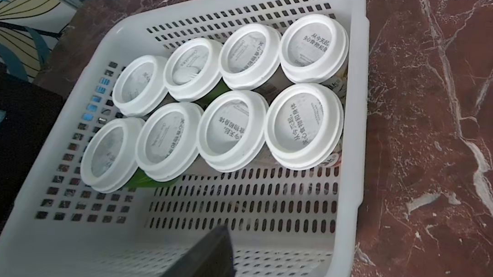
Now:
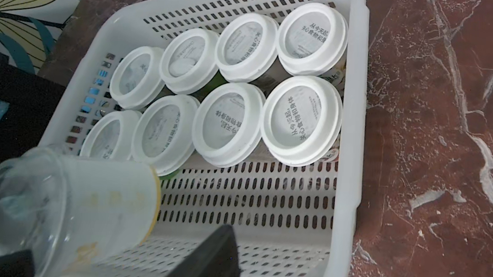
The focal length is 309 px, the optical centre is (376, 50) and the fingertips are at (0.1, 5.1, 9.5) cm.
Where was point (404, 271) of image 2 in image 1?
[402, 271]
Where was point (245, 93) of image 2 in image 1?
[249, 100]
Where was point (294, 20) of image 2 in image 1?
[296, 31]
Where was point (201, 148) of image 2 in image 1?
[205, 153]
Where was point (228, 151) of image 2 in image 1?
[232, 156]
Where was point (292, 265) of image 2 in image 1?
[294, 266]
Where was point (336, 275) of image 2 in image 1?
[338, 274]
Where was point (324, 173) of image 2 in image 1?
[324, 179]
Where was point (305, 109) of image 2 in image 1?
[307, 115]
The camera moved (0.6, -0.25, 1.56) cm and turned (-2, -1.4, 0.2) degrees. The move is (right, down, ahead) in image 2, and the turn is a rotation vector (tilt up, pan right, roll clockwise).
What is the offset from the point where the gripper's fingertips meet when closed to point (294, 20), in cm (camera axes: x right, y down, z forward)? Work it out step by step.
Match in image 1: (296, 31)
Lens distortion: small
Without the rotation = (296, 31) rotated by (2, 1.4, -0.2) degrees = (304, 21)
Parallax in x = 304 − 294 = 10 px
Pixels from centre = 304 − 376 = -72 px
Depth = (focal length × move right − pixels from centre × move ahead) ÷ parallax = (309 × 0.6 − (-72) × 1.56) ÷ 10 = (185.4 − (-112.32)) ÷ 10 = 297.72 ÷ 10 = 29.8 cm
Right of the camera ≈ -7.8 cm
Down from the camera ≈ -2.7 cm
From the fingertips = (right, down, depth) − fingertips = (-7.8, -2.7, 29.8) − (0.1, 5.1, 9.5) = (-7.9, -7.8, 20.3) cm
If I closed now, would that point be between the fingertips? no
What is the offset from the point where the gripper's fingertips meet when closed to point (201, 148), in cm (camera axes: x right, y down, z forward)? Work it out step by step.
Match in image 1: (205, 153)
Lens distortion: small
Without the rotation = (205, 153) rotated by (2, 1.4, -0.2) degrees = (217, 140)
Parallax in x = 217 − 201 = 16 px
Pixels from centre = 217 − 376 = -159 px
Depth = (focal length × move right − pixels from centre × move ahead) ÷ parallax = (309 × 0.6 − (-159) × 1.56) ÷ 16 = (185.4 − (-248.04)) ÷ 16 = 433.44 ÷ 16 = 27.1 cm
Right of the camera ≈ -15.3 cm
Down from the camera ≈ 8.0 cm
From the fingertips = (right, down, depth) − fingertips = (-15.3, 8.0, 27.1) − (0.1, 5.1, 9.5) = (-15.4, 2.9, 17.6) cm
If I closed now, would that point be between the fingertips? no
